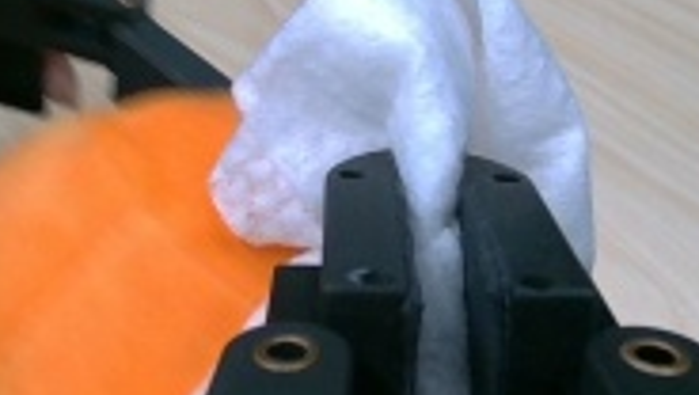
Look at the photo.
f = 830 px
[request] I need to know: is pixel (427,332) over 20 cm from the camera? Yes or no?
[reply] No
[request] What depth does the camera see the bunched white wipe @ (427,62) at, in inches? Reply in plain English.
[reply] The camera sees the bunched white wipe @ (427,62) at a depth of 3.9 in.
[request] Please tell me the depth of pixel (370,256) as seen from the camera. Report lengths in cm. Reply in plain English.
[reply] Measured from the camera, pixel (370,256) is 7.9 cm away.
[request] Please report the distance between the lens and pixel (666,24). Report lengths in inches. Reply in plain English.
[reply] Seen from the camera, pixel (666,24) lies at a depth of 12.3 in.
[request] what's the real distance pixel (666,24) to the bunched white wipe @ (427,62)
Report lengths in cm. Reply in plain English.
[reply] In the real scene, pixel (666,24) and the bunched white wipe @ (427,62) are separated by 24.8 cm, point to point.
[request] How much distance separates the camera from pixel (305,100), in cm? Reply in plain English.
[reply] The distance from the camera to pixel (305,100) is 10.9 cm.
